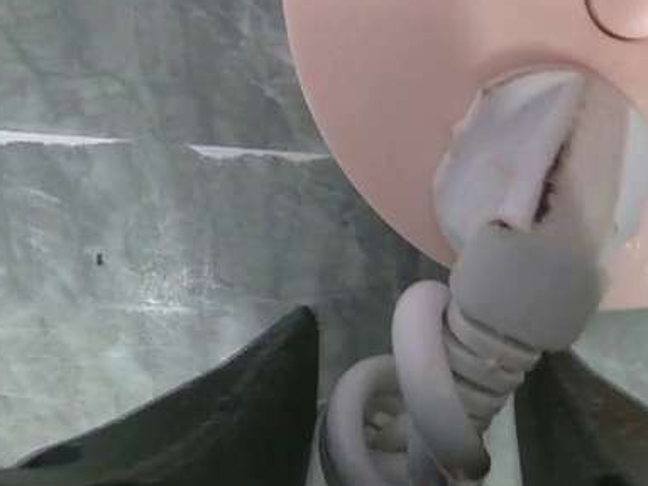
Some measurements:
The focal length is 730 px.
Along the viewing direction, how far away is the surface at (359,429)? Looks like 12.1 centimeters.
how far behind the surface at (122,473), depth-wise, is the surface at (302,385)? The surface at (302,385) sits 6.9 centimeters further back.
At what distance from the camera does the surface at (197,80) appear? About 14.2 centimeters.
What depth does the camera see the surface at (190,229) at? Around 15.4 centimeters.
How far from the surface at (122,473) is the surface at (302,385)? Estimated: 7.1 centimeters.
